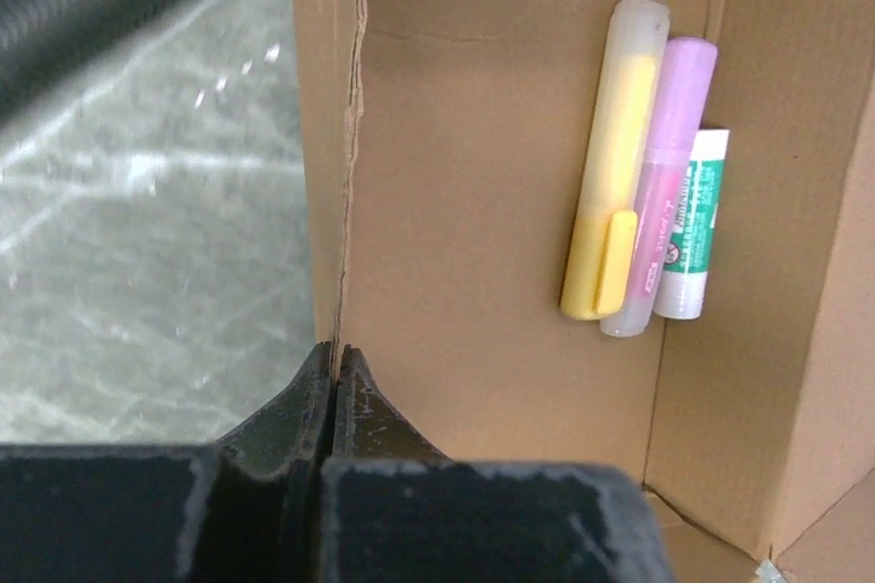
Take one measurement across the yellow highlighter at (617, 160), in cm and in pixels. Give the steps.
Actual size ≈ 2.0 cm
Endpoints: (587, 155), (641, 164)
Apparent size = sqrt((641 - 587)^2 + (164 - 155)^2) = 55 px
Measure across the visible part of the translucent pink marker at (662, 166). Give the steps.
Actual size ≈ 12.0 cm
Endpoints: (620, 336), (694, 38)
Apparent size = sqrt((694 - 620)^2 + (336 - 38)^2) = 307 px
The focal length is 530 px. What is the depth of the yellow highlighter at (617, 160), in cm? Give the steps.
Depth = focal length * actual size / apparent size = 530 * 2.0 / 55 = 19.3 cm
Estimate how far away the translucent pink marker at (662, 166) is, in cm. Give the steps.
Depth = focal length * actual size / apparent size = 530 * 12.0 / 307 = 20.7 cm
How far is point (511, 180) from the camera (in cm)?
20.1
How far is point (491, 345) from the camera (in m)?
0.22
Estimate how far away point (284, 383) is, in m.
0.22
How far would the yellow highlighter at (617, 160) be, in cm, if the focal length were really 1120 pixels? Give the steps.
Depth = focal length * actual size / apparent size = 1120 * 2.0 / 55 = 40.7 cm
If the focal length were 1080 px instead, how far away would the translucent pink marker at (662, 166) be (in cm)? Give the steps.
Depth = focal length * actual size / apparent size = 1080 * 12.0 / 307 = 42.2 cm
